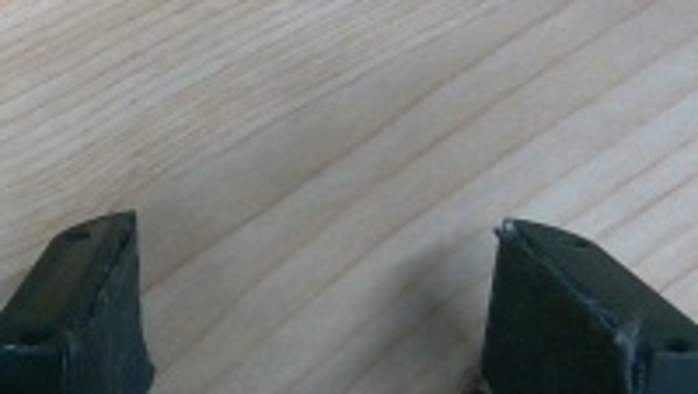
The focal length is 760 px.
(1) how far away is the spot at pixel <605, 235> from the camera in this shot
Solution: About 12.2 centimetres.
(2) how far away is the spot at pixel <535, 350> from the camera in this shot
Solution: About 8.5 centimetres.
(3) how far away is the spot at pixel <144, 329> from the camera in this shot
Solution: About 10.5 centimetres.
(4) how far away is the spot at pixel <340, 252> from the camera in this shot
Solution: About 11.5 centimetres.
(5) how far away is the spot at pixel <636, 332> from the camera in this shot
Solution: About 7.1 centimetres.
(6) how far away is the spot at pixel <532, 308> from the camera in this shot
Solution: About 8.5 centimetres.
